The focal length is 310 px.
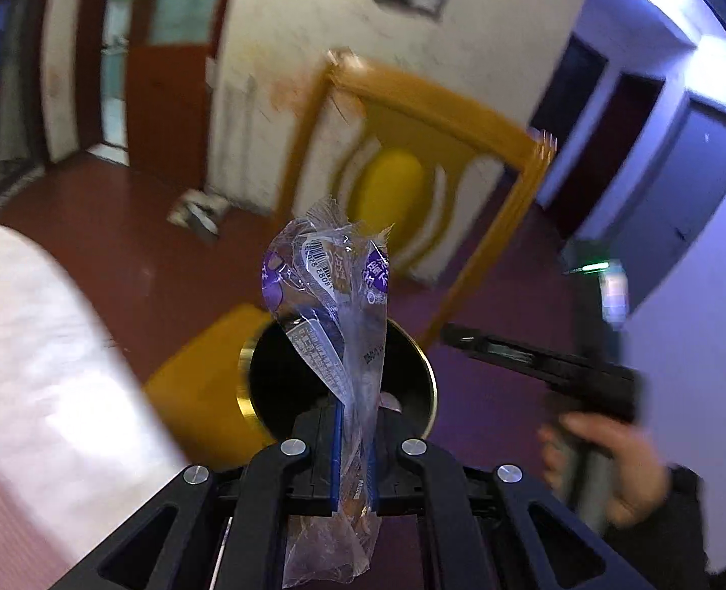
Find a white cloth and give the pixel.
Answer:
(22, 348)

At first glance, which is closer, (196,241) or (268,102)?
(268,102)

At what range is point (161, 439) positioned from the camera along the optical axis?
0.159 m

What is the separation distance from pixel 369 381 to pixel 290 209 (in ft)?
1.763

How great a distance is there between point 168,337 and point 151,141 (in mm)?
1305

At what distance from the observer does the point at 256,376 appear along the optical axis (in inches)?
13.62

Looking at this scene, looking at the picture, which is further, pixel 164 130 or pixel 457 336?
pixel 164 130

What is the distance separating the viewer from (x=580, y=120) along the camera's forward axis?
233.4cm

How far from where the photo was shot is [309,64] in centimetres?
101.3

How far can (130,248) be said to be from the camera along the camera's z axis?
46.65 inches

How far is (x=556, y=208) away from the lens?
286.2 cm

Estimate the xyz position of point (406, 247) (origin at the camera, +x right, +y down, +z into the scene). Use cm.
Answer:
(7.6, -8.3, 54.0)

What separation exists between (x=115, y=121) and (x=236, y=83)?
200.4cm

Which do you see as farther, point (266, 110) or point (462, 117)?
point (266, 110)

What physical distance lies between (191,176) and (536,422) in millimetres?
2239

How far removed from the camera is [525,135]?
0.380 metres

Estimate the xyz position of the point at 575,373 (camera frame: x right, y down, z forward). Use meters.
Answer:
(0.120, 0.043, 0.142)

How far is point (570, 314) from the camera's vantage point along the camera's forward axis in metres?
1.933

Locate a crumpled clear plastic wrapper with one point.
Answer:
(335, 318)
